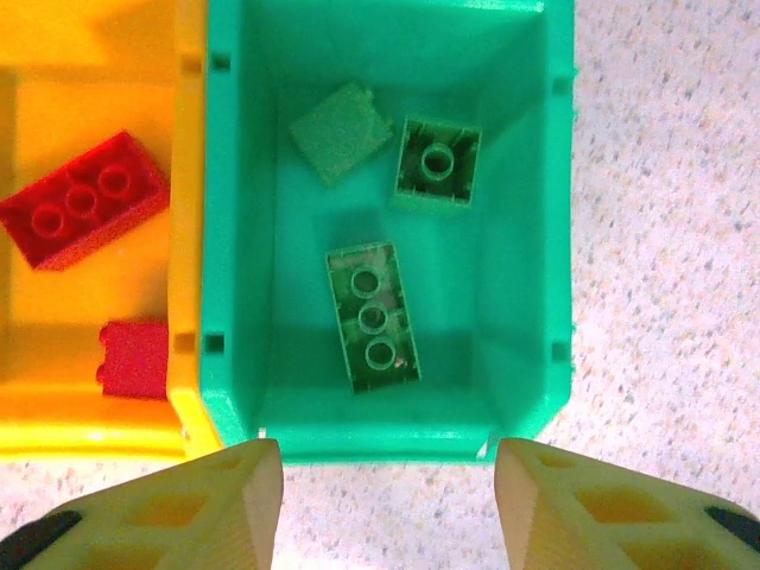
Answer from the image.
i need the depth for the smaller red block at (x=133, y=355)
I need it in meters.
About 0.187 meters from the camera.
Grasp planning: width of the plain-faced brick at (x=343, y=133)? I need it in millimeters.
Somewhere near 39 millimeters.
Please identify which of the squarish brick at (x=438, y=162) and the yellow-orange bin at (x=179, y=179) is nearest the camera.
The yellow-orange bin is closest.
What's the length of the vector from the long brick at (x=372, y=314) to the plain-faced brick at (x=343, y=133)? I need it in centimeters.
It's about 8.2 centimeters.
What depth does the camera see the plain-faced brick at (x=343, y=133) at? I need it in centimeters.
I'd say 20.9 centimeters.
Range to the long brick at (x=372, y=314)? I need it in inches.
Approximately 8.1 inches.
